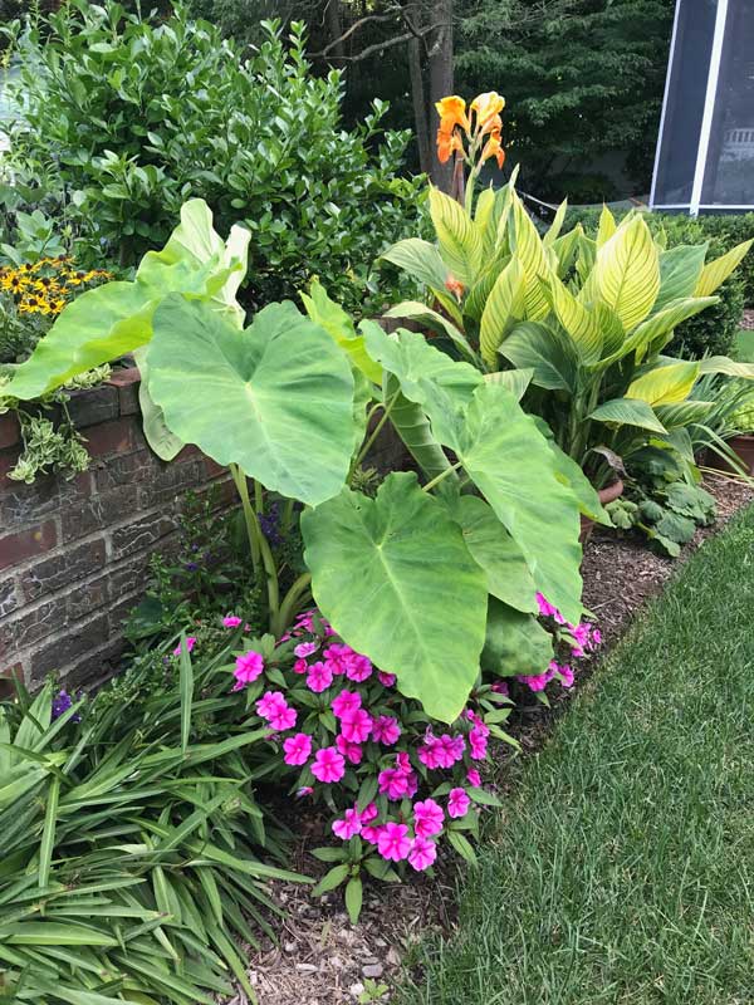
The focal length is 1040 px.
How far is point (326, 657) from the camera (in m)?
1.78
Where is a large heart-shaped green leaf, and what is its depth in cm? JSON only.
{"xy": [400, 588], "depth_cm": 165.9}
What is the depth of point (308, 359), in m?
1.65
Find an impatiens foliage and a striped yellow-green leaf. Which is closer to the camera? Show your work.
Impatiens foliage: pixel (386, 743), depth ≈ 174.4 cm
Striped yellow-green leaf: pixel (529, 259), depth ≈ 251.0 cm
Depths: 174.4 < 251.0
Closer to the camera: impatiens foliage
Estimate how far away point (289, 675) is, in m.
1.82
